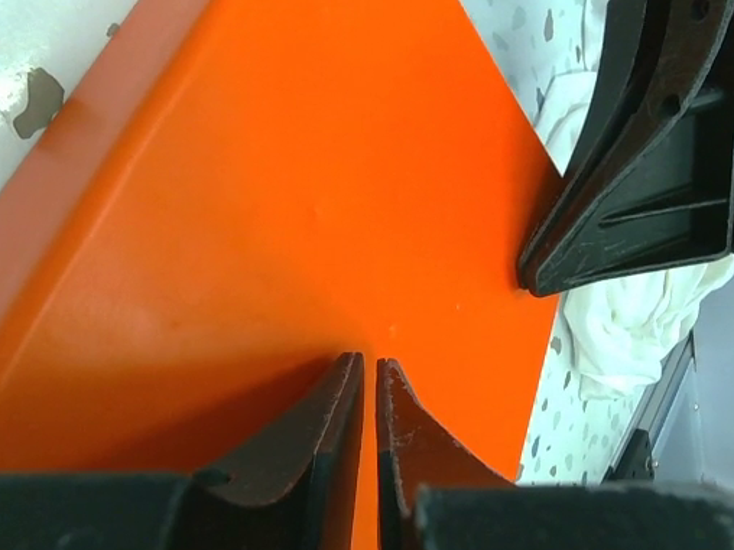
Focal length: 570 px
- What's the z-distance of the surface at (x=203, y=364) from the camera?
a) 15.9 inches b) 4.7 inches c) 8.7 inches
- b
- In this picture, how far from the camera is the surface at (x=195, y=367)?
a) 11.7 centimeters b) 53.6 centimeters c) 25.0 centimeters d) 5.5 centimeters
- a
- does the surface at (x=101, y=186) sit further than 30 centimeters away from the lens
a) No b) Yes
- a
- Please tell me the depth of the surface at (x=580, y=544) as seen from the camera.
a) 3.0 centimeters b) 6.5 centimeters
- a
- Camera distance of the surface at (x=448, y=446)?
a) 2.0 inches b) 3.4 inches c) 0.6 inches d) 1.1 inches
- b
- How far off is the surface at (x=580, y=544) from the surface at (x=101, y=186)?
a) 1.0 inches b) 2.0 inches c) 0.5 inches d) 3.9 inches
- d
